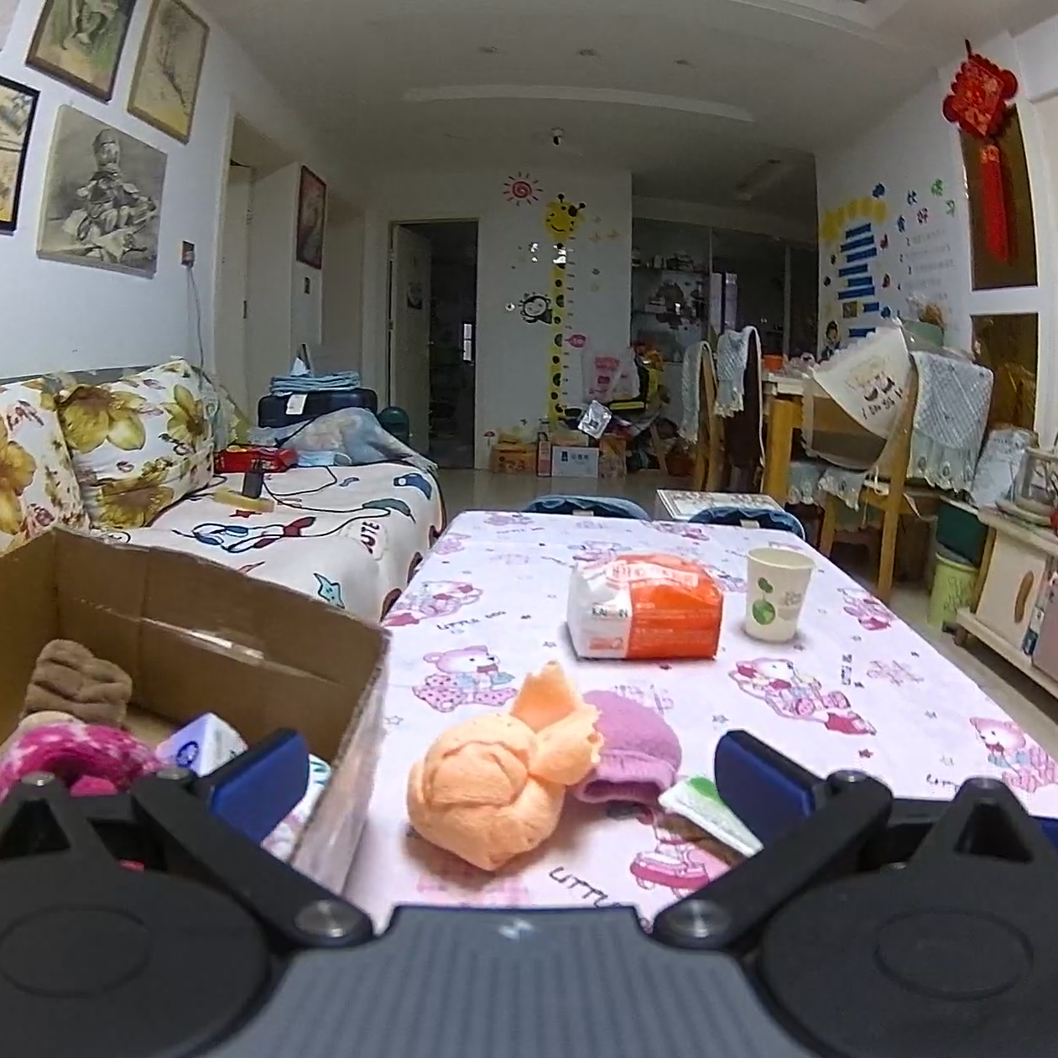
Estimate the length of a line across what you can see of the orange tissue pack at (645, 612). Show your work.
True size ≈ 8.7 cm
Edge pixels: (645, 554), (645, 659)
Apparent size = 659 - 554 = 105 px
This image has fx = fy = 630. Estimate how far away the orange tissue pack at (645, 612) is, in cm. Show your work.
Distance = focal length · true size / apparent size = 630 · 8.7 / 105 = 52.2 cm
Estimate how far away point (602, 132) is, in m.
2.864
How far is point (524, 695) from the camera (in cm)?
31.7
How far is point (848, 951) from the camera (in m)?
0.049
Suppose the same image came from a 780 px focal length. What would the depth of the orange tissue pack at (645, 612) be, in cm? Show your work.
Distance = focal length · true size / apparent size = 780 · 8.7 / 105 = 64.6 cm
